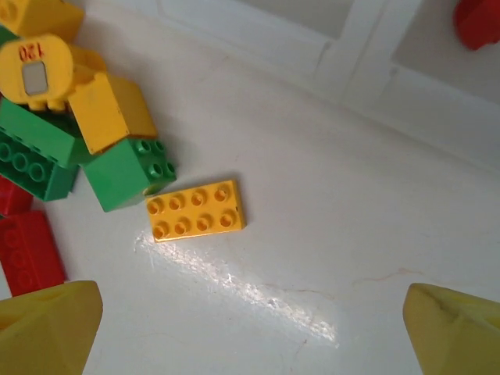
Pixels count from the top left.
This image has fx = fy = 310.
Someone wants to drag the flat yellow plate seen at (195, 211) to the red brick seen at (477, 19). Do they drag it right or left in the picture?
Right
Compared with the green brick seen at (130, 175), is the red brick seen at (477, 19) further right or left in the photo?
Right
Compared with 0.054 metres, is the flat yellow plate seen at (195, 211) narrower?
Yep
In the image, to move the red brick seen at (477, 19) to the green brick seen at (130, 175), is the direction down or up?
Down
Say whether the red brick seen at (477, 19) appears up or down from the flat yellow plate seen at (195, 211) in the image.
Up
